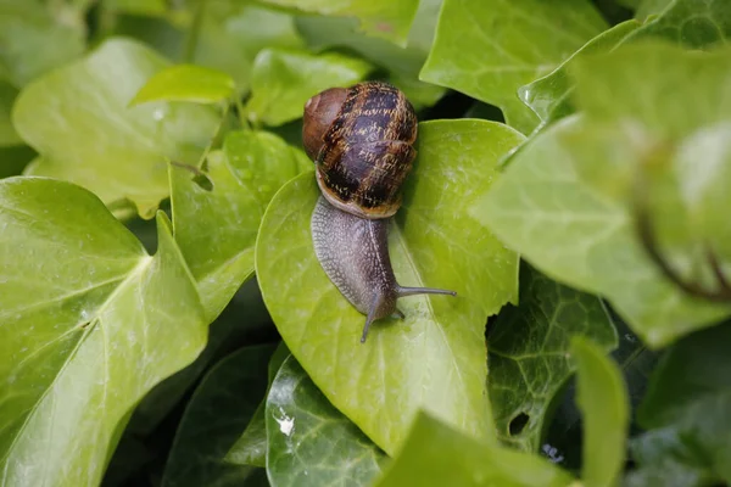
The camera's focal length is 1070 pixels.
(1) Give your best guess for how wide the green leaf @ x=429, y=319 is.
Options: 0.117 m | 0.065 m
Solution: 0.065 m
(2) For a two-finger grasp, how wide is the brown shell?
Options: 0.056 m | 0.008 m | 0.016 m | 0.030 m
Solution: 0.030 m
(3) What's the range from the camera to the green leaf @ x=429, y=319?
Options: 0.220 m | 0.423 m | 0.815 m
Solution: 0.220 m
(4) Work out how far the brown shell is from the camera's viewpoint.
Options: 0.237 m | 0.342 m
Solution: 0.237 m
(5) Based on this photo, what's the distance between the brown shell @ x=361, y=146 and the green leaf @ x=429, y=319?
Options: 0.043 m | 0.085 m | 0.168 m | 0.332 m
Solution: 0.043 m
